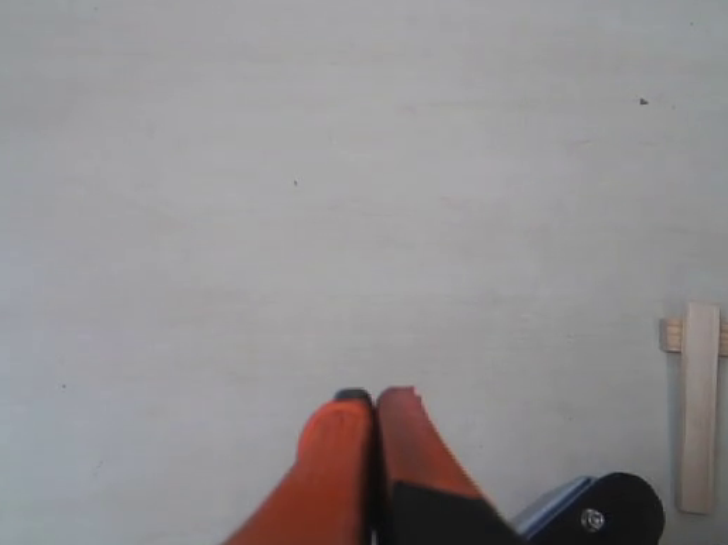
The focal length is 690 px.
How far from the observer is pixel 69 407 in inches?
13.03

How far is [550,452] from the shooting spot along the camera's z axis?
1.202ft

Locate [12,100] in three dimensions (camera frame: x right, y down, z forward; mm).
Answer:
(-182, -89, 362)

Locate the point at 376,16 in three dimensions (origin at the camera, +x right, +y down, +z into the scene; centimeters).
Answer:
(0.8, -15.4, 41.4)

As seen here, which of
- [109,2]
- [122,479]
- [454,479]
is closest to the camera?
[454,479]

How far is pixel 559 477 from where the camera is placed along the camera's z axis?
36.4cm

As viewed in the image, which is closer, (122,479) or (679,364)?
(122,479)

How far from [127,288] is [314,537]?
29.7cm

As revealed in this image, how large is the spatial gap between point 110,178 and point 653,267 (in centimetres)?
30.5

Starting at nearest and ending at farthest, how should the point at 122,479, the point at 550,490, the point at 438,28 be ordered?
the point at 122,479 < the point at 550,490 < the point at 438,28

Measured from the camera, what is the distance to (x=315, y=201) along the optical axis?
0.38 m

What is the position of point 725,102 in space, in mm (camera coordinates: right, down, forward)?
(231, -109, 444)

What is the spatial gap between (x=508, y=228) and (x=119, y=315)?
21.3cm

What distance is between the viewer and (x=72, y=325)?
340 mm

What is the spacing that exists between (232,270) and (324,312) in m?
0.05

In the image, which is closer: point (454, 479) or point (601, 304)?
point (454, 479)

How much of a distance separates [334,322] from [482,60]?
0.19m

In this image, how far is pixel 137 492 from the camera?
32.7 centimetres

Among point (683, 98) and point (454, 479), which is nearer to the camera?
point (454, 479)

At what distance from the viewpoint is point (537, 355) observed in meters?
0.38

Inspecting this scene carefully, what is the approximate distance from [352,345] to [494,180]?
0.421ft

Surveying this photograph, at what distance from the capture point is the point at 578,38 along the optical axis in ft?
1.43

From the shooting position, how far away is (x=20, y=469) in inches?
12.65
